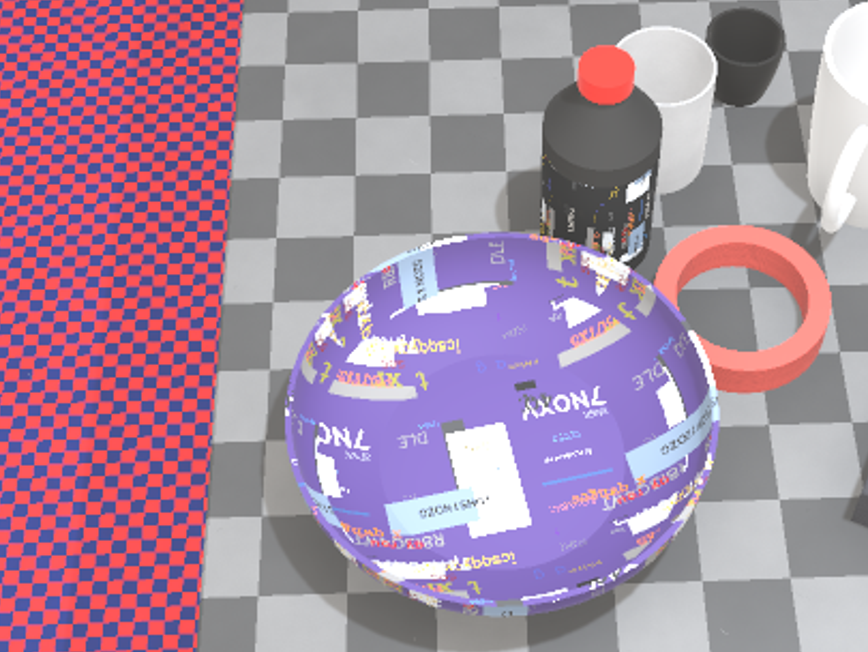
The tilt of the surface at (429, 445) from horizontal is 0 degrees.
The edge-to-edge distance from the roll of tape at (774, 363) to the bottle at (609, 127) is 1.7 centimetres.
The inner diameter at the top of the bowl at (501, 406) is 22.0 centimetres.
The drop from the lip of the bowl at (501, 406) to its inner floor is 5.5 centimetres.
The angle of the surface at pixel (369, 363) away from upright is 50 degrees.
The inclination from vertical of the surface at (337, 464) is 50 degrees.
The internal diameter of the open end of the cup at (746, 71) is 4.5 centimetres.
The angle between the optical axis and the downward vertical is 34 degrees.
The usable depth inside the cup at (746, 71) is 4.0 centimetres.
